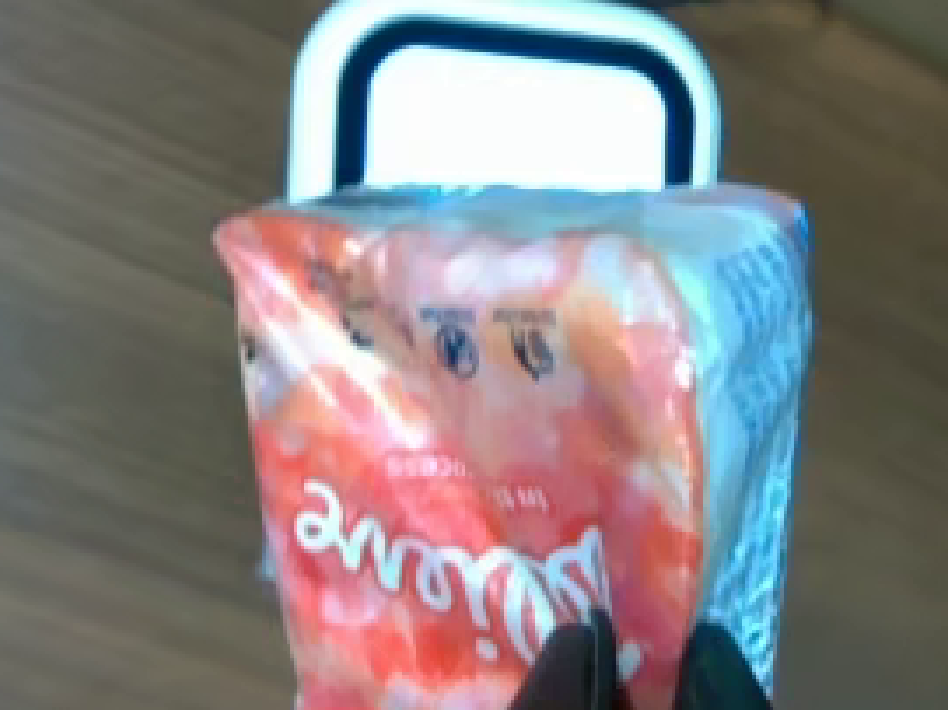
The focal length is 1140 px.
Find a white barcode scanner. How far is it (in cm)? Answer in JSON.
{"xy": [480, 85], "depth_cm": 22.8}
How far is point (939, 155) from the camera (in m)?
0.372
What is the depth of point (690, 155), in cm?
24.3
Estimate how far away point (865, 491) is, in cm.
32.8
